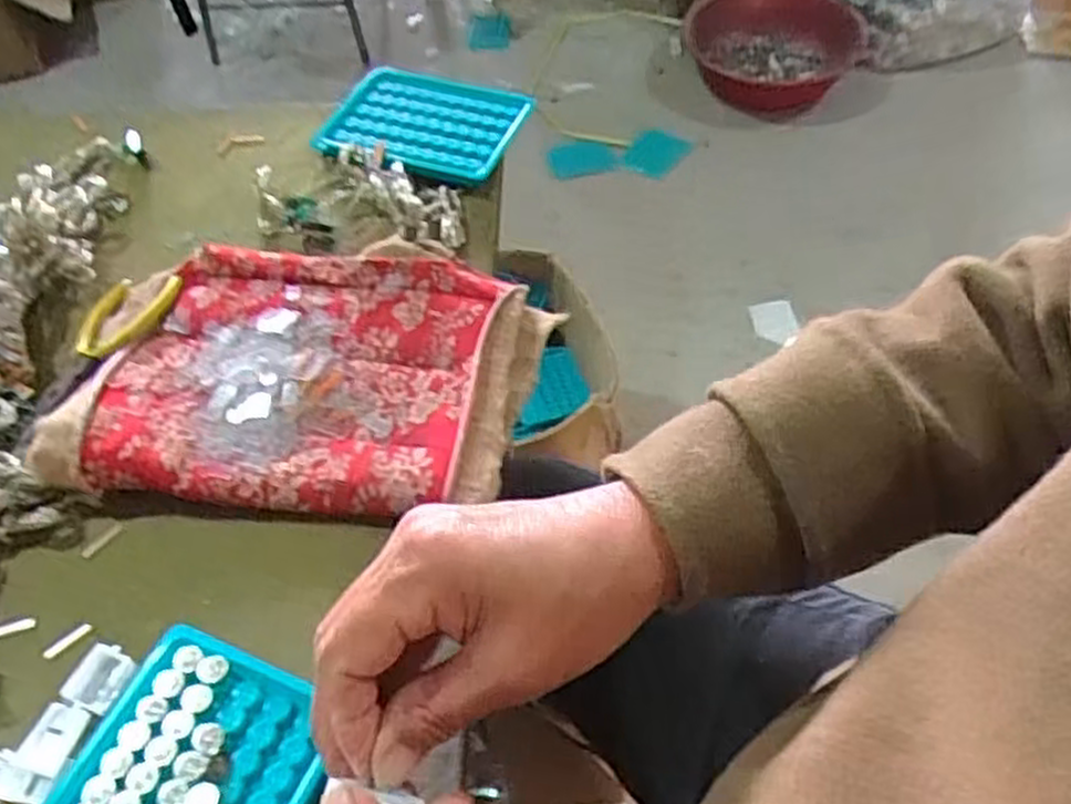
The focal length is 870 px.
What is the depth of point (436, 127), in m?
0.598
